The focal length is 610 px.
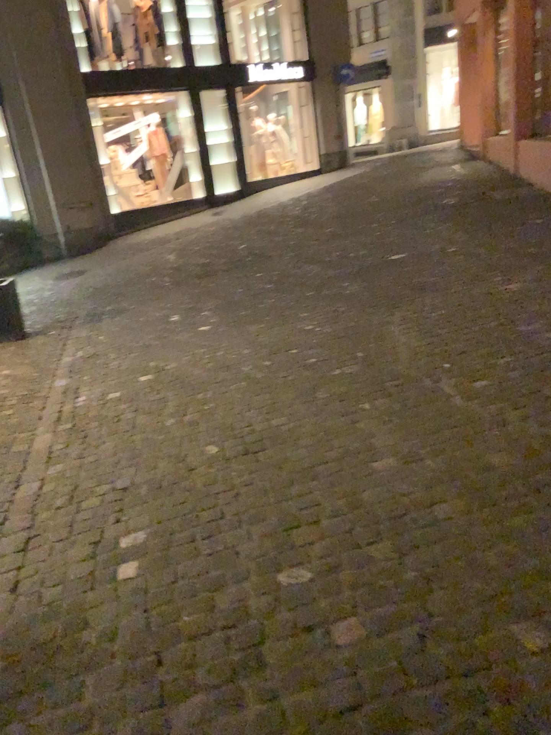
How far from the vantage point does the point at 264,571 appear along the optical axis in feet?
6.77

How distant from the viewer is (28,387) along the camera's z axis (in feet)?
15.3

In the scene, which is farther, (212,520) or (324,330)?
(324,330)

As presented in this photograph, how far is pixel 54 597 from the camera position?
2168mm

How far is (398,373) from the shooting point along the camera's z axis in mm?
3473

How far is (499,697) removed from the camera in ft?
4.79

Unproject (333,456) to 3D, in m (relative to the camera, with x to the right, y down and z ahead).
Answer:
(0.26, 0.43, 2.73)

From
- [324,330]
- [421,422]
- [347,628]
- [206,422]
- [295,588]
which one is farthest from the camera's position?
[324,330]

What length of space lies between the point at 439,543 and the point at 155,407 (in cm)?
218

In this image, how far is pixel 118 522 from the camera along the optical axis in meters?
2.55

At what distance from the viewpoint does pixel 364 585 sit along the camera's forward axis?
191cm

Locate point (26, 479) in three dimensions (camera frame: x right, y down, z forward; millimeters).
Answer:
(-1281, 619, 3156)

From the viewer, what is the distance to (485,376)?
319cm

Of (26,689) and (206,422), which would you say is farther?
(206,422)

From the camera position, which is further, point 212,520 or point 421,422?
point 421,422

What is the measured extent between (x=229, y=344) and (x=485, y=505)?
2.81 metres

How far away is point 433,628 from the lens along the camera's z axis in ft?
5.55

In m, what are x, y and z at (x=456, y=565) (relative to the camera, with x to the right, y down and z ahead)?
(0.57, 0.65, 1.91)

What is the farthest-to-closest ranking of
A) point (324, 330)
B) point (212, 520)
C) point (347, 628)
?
point (324, 330) → point (212, 520) → point (347, 628)

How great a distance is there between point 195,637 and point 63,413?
250cm

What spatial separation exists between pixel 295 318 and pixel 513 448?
106 inches

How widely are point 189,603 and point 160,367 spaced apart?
269 cm

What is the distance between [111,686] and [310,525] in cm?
86
